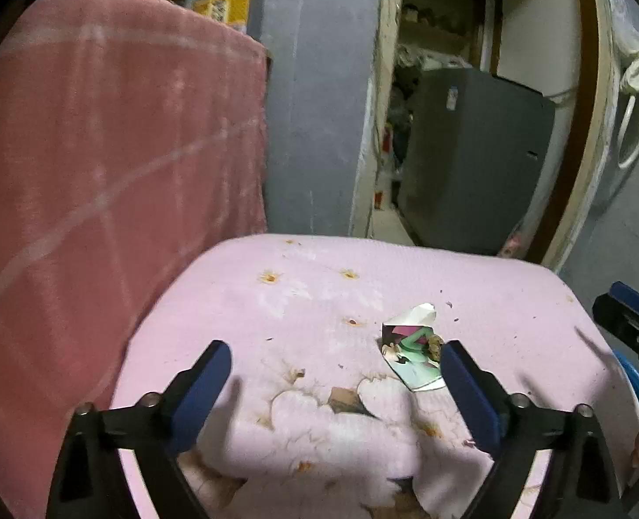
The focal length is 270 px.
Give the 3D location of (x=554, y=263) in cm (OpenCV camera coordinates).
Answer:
(80.2, 0.5, 66.0)

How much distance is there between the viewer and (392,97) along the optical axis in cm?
126.5

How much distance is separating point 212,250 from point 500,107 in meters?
1.050

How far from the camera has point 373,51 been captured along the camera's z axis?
41.0cm

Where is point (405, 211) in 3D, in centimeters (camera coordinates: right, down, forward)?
(44.7, -25.0, 133.5)

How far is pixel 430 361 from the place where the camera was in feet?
0.532

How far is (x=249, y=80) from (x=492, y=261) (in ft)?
1.354

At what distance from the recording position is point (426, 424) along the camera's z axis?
12.2 cm

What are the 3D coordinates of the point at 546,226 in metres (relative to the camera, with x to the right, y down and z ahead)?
(0.786, -0.124, 0.683)

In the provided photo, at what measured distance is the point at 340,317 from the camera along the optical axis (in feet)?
0.625

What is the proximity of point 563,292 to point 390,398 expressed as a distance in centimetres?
26.3

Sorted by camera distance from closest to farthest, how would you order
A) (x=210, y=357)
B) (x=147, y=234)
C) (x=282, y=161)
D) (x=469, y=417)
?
(x=469, y=417) → (x=210, y=357) → (x=147, y=234) → (x=282, y=161)

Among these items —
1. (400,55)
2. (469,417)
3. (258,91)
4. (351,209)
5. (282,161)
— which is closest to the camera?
(469,417)

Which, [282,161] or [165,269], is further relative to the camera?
[282,161]

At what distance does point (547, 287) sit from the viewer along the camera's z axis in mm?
228

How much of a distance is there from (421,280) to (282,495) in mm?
207

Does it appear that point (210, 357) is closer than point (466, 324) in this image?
Yes

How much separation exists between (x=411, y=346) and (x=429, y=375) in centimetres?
2.3

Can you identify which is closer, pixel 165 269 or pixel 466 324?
pixel 466 324

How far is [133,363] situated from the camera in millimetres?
142

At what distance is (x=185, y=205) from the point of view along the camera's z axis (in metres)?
0.241

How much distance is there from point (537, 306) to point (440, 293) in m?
0.115

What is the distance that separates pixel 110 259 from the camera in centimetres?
14.1
